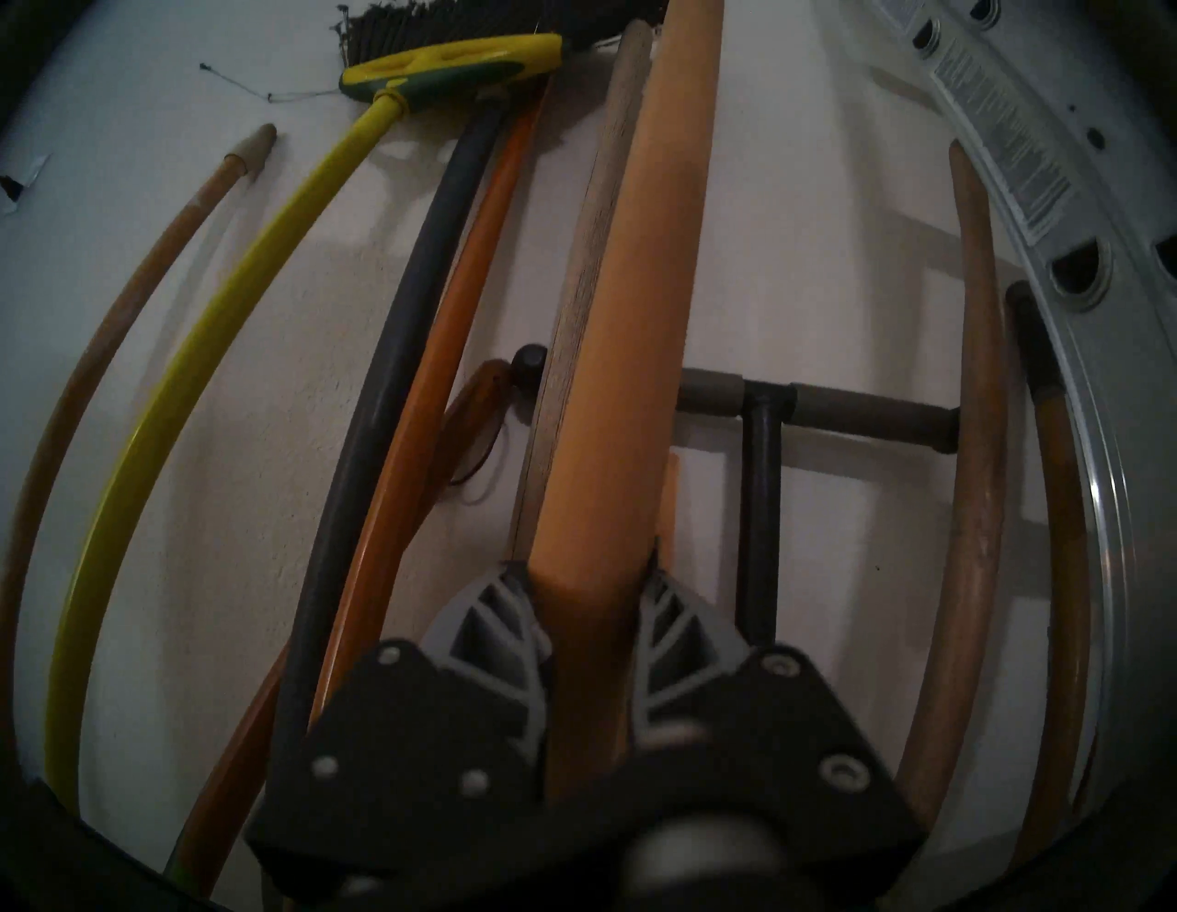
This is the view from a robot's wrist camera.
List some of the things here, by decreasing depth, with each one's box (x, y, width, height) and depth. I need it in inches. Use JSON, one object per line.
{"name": "brown wooden handle", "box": [508, 20, 145, 540], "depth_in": 14.7}
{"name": "black pole", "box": [735, 382, 53, 266], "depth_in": 12.8}
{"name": "black pole", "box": [269, 100, 238, 679], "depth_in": 11.1}
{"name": "brown wooden handle", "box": [311, 92, 232, 630], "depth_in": 8.4}
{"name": "brown wooden handle", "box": [167, 360, 344, 537], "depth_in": 7.8}
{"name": "brown wooden handle", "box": [896, 142, 112, 687], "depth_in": 7.7}

